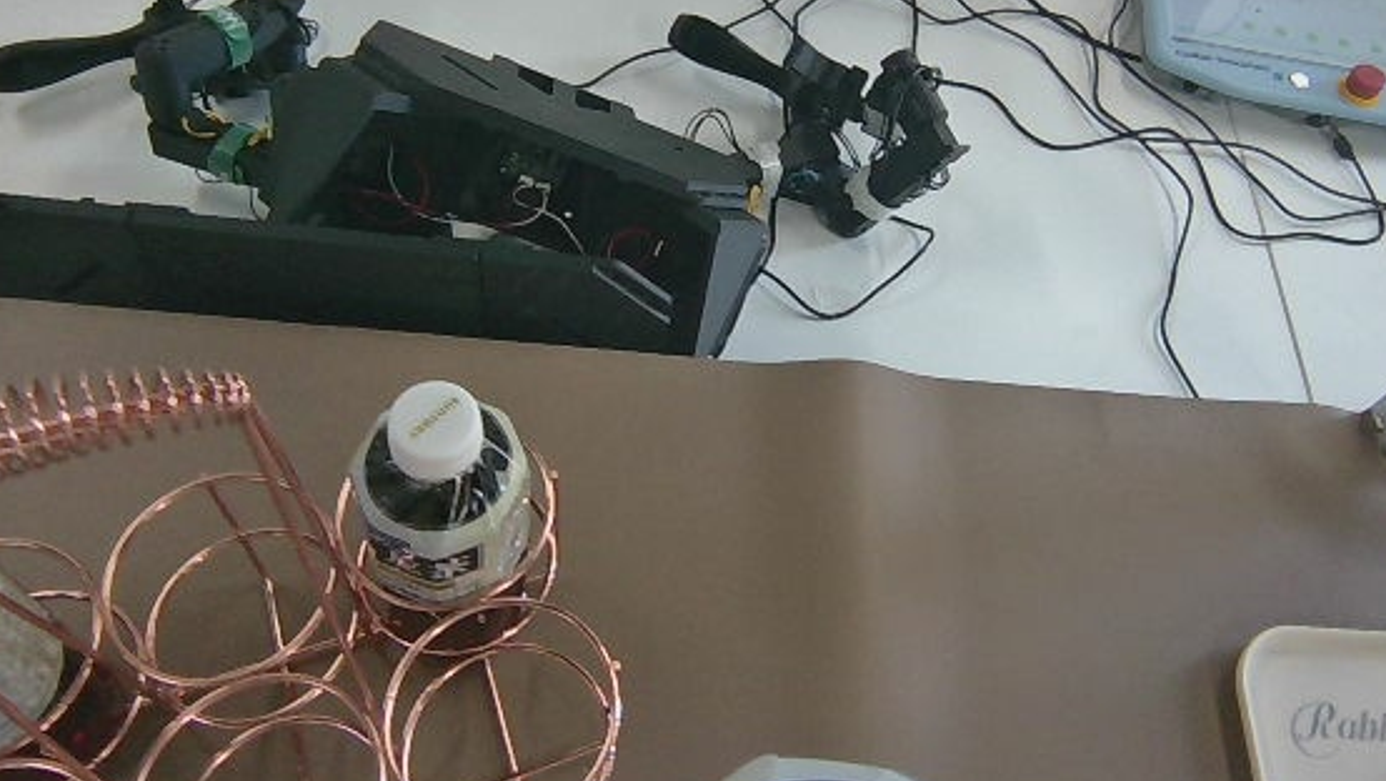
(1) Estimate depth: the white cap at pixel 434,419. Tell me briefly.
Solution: About 0.384 meters from the camera.
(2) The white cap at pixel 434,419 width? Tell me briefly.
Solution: 0.030 meters or so.
